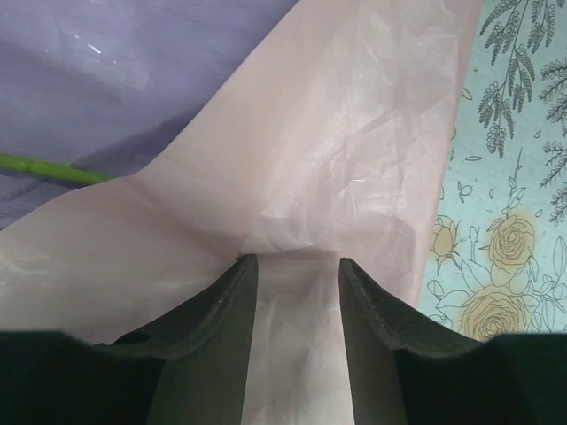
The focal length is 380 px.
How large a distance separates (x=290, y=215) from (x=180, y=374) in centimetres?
9.5

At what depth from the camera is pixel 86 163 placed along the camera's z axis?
0.139 metres

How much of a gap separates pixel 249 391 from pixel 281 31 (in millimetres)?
141

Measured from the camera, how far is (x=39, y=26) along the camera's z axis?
0.431ft

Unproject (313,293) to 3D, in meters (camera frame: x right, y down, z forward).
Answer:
(0.012, 0.033, 0.155)

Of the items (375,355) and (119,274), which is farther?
(119,274)

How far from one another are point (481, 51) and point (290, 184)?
104mm

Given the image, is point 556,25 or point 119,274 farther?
point 556,25

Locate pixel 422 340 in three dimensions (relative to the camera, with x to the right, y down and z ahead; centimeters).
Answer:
(2.6, 2.4, 7.0)

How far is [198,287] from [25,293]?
57mm

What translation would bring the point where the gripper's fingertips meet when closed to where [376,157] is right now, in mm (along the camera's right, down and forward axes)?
(31, -43, 5)

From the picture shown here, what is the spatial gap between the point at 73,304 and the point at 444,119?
16.1cm

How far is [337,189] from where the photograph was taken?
150 millimetres

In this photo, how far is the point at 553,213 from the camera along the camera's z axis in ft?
0.589

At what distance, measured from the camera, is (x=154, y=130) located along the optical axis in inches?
5.59

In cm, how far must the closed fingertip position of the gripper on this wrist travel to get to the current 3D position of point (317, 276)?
1.1

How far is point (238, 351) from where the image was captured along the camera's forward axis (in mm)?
106

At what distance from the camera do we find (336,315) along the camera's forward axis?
15.8 centimetres

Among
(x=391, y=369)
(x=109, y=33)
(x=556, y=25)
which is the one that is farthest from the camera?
(x=556, y=25)

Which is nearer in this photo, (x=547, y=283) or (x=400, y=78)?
(x=400, y=78)

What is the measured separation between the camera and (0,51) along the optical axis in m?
0.130

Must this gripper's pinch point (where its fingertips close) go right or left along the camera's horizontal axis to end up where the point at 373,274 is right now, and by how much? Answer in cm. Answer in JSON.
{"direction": "right", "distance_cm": 3.2}

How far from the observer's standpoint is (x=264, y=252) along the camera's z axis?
0.487 feet

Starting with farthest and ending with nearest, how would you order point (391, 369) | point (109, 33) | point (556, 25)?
point (556, 25) > point (109, 33) > point (391, 369)

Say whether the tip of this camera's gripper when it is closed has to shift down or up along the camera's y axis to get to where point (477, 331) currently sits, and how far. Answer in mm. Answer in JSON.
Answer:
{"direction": "down", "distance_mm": 38}

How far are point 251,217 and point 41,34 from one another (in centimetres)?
9.3

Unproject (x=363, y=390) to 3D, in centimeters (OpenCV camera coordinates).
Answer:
(1.9, 4.1, 8.7)
